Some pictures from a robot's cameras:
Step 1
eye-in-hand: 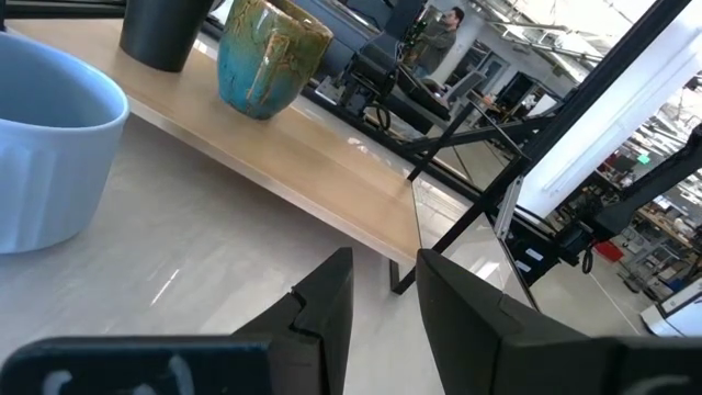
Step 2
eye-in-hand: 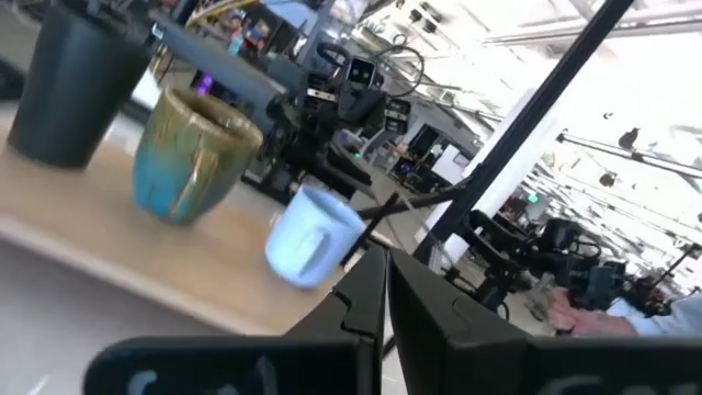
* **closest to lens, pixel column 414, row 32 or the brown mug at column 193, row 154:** The brown mug at column 193, row 154.
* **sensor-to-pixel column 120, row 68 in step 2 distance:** 287mm.
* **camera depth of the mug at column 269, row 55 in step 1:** 330mm.
